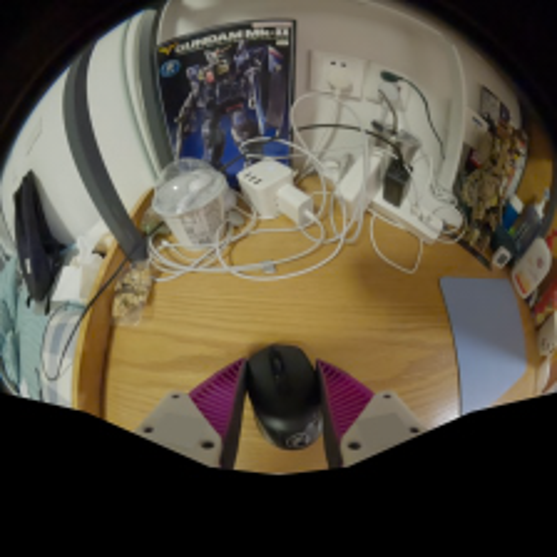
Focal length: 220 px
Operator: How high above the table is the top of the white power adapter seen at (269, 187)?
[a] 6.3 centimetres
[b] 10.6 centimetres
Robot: a
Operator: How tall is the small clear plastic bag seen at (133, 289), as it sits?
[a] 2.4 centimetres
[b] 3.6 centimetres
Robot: a
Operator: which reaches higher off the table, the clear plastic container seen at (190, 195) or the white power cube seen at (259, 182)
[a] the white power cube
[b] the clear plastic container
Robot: b
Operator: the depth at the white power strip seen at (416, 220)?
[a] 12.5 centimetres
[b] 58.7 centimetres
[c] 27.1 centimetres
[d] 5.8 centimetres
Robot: c
